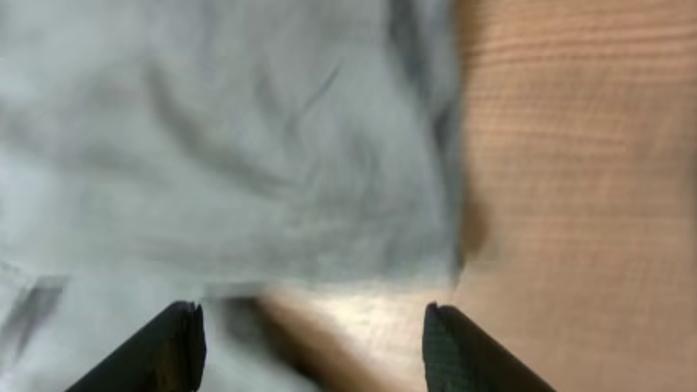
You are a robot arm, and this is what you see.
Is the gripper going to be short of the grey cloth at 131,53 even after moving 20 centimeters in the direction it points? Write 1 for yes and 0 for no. 0
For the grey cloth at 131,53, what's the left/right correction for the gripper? Left: 8.3 centimeters.
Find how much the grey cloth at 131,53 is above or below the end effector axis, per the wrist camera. Up: 0.8 centimeters.
